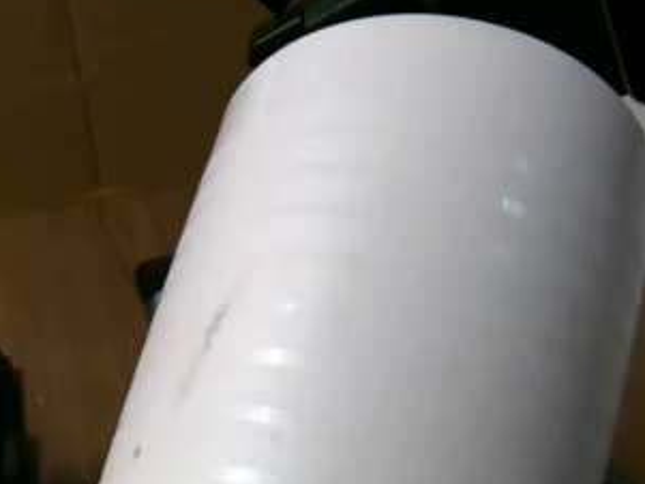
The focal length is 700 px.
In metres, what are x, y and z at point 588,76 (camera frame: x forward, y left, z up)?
(0.095, -0.033, 0.021)

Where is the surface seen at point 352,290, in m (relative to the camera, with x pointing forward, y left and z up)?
(0.078, -0.003, -0.005)

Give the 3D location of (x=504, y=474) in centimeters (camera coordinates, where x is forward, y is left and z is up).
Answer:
(7.4, -1.9, -2.5)

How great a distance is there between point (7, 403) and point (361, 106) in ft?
1.409

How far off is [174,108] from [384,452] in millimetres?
939

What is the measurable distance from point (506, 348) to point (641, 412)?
61.6 centimetres

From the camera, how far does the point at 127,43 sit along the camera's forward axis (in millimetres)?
896

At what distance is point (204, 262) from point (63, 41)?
2.868ft

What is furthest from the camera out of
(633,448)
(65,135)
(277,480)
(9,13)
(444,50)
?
(65,135)

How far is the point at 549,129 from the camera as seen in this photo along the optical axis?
0.089 meters

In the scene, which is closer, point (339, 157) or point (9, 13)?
point (339, 157)

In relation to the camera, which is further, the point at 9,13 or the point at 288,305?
the point at 9,13

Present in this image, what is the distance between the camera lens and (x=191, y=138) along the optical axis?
3.256 feet

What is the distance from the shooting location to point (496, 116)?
0.288 feet

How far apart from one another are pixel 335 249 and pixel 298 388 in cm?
1.7

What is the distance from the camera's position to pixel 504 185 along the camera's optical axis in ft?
0.277

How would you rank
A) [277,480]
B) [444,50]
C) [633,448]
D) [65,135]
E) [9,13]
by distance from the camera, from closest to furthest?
[277,480] < [444,50] < [633,448] < [9,13] < [65,135]

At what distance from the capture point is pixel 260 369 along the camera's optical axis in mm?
77

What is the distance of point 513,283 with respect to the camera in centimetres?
8.1

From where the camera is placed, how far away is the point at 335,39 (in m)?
0.098

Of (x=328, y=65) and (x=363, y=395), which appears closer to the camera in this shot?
(x=363, y=395)

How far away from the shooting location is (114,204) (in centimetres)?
97.2
